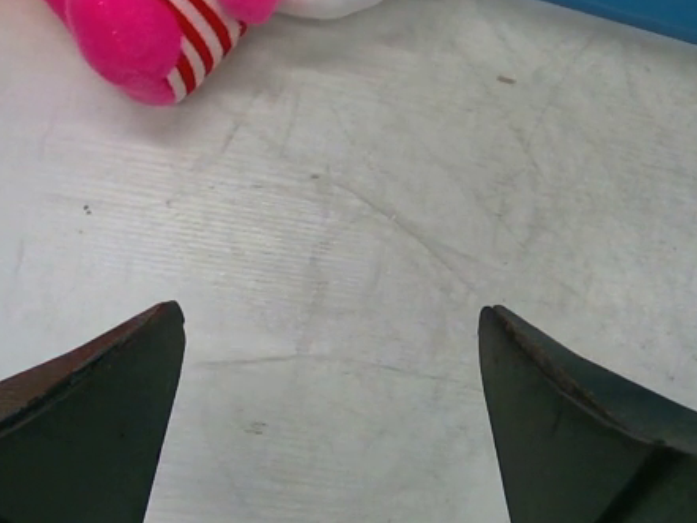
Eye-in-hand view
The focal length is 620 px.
The camera is separated from the point at (438, 394) by 32.7 centimeters.
Looking at the point at (340, 13) and the point at (400, 48), the one further back is the point at (400, 48).
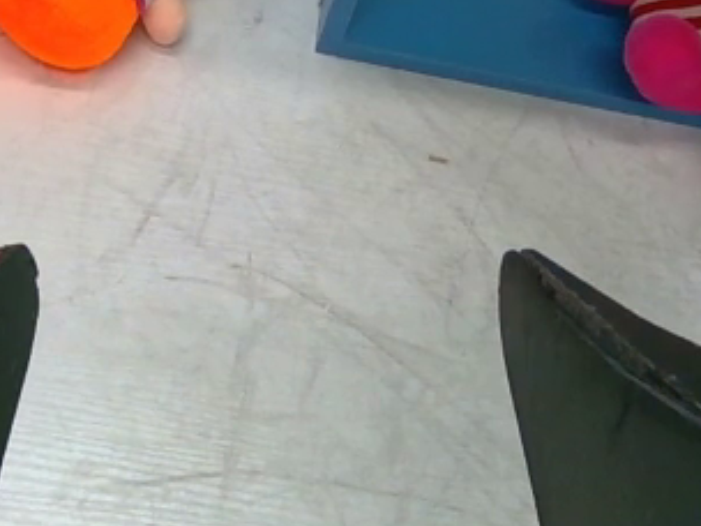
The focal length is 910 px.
The camera is separated from the point at (79, 38) by 41.0 centimeters.
